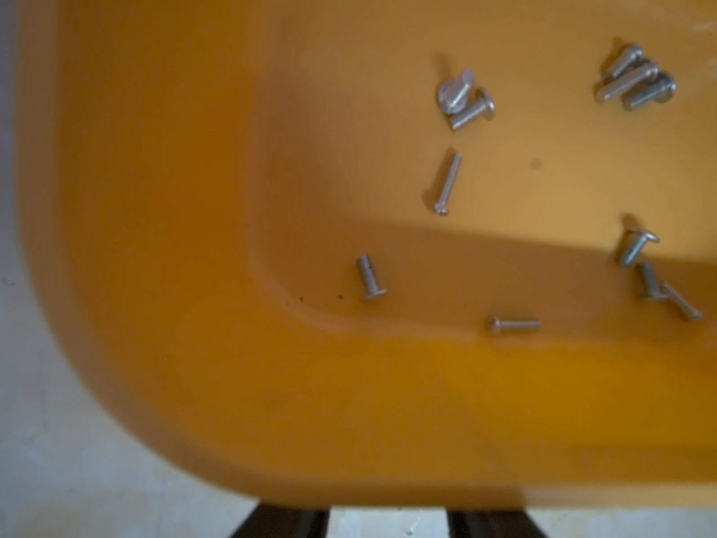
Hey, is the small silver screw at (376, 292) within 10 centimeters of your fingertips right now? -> Yes.
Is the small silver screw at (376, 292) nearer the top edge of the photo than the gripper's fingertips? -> Yes.
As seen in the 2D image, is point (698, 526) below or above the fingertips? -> Below.
